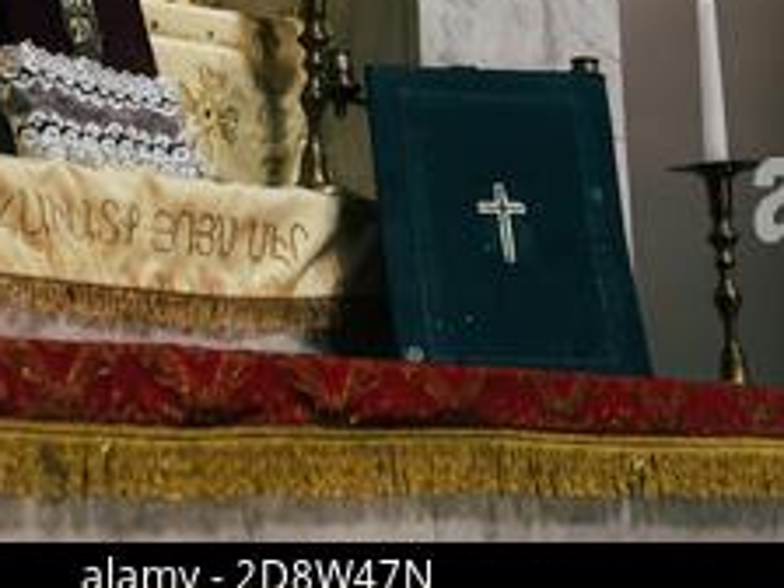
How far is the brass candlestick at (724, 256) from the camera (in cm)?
600.8
